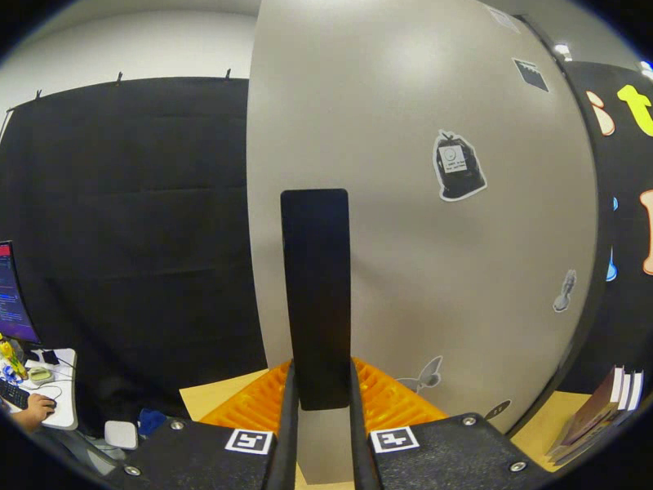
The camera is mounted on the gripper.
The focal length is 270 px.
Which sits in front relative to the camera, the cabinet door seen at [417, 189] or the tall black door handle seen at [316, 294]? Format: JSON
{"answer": "tall black door handle"}

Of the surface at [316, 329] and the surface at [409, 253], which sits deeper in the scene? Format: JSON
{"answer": "surface at [409, 253]"}

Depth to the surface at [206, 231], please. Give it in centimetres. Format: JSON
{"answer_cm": 101.5}

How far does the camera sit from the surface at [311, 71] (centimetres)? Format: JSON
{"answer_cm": 14.5}

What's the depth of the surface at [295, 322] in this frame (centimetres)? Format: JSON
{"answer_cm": 11.8}

